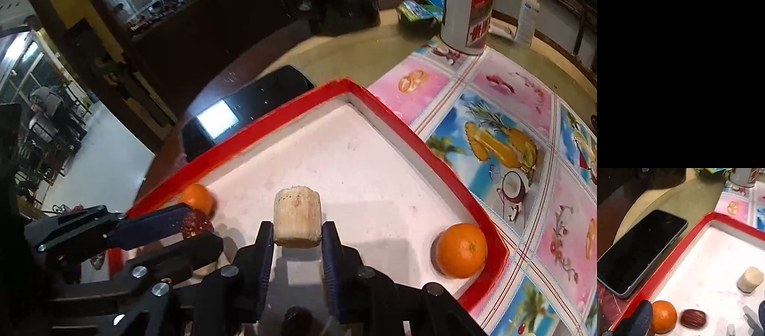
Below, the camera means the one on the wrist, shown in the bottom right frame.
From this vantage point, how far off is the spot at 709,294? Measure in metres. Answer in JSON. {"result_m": 0.189}
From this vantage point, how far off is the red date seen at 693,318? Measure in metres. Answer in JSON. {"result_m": 0.157}
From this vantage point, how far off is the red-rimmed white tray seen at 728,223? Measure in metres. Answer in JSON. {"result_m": 0.245}
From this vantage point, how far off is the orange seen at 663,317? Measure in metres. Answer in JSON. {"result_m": 0.148}
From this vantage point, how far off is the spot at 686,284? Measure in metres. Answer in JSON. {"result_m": 0.200}
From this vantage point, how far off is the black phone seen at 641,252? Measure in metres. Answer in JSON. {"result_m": 0.230}
